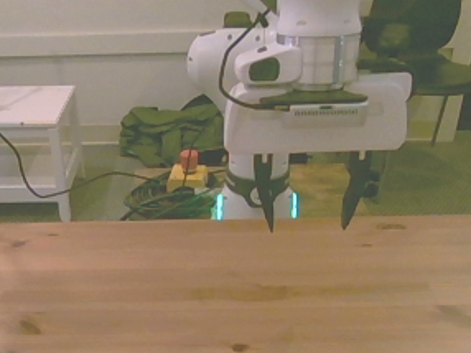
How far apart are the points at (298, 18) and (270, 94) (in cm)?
7.8
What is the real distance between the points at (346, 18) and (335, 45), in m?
0.026
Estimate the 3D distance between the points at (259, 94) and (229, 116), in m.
0.038
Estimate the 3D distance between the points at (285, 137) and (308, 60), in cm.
8.9
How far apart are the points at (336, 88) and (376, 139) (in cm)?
7.5
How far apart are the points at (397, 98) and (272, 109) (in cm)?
13.0
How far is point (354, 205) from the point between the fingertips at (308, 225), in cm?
5.8
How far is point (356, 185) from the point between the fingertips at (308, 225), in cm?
7.2
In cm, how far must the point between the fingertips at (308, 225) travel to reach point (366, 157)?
10.3
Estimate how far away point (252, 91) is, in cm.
67.5
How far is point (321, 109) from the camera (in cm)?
69.1
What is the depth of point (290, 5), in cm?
63.9
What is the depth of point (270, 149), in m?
0.711
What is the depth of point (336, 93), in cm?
67.2
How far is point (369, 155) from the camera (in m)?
0.716
